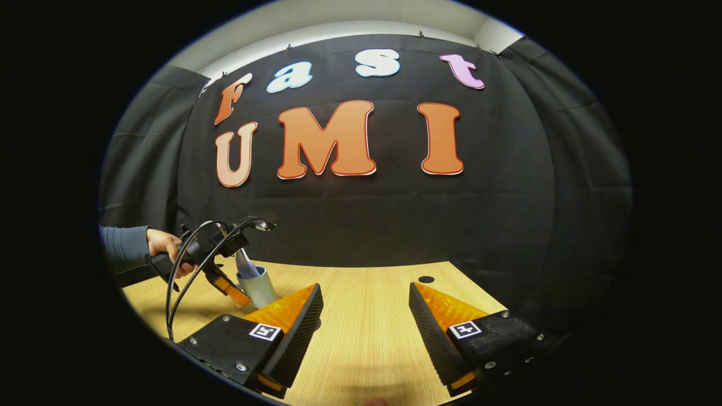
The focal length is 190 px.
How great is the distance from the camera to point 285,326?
0.076 meters

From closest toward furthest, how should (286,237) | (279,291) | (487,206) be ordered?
(279,291) < (487,206) < (286,237)

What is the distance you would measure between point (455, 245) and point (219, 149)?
1072 millimetres

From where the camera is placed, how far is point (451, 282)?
421 mm

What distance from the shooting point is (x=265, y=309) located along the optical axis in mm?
91

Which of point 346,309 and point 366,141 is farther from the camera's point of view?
point 366,141

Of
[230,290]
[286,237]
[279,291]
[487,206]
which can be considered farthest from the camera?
[286,237]

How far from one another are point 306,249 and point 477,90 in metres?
0.958

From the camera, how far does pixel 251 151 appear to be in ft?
1.845

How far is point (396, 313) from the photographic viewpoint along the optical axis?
31.9cm

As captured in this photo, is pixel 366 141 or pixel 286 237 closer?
pixel 366 141

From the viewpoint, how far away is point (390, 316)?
0.312m

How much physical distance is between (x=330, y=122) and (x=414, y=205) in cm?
40.1

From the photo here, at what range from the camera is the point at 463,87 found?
0.451 m

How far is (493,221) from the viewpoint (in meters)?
0.512

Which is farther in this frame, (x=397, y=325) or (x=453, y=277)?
(x=453, y=277)

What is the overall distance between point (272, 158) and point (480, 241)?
80.8 centimetres

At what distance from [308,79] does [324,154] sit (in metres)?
0.389

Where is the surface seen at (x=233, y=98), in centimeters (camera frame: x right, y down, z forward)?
(-63.3, -60.6, 54.5)

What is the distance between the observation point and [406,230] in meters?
0.557

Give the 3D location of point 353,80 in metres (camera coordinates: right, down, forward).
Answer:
(-0.034, -0.515, 0.492)

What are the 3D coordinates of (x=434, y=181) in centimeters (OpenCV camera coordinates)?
(21.7, -9.0, 51.4)

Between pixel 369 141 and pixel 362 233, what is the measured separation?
32.7 centimetres
